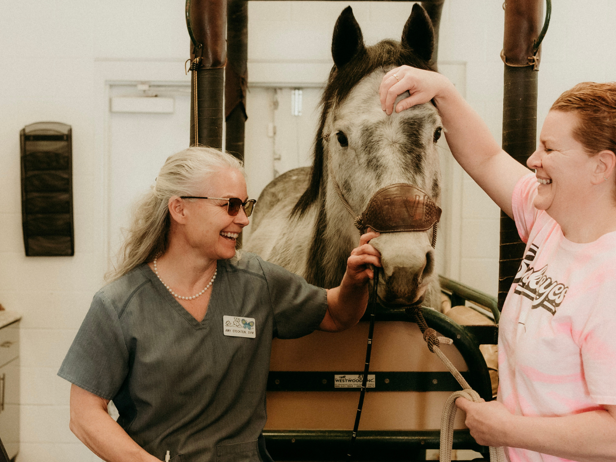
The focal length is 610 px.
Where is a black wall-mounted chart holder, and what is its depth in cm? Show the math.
Location: (46, 189)
Endpoints: (45, 121), (50, 254)
Apparent size = sqrt((50 - 45)^2 + (254 - 121)^2) = 133 px
Actual size: about 54.7 cm
Depth = focal length * actual size / apparent size = 610 * 54.7 / 133 = 250.9 cm
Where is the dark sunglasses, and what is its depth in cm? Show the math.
Location: (232, 204)
Endpoints: (179, 196), (253, 209)
Apparent size = sqrt((253 - 179)^2 + (209 - 196)^2) = 75 px
Actual size: about 14.5 cm
Depth = focal length * actual size / apparent size = 610 * 14.5 / 75 = 117.9 cm
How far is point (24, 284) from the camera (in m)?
2.598
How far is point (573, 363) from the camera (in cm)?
90.0
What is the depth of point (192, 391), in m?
1.118
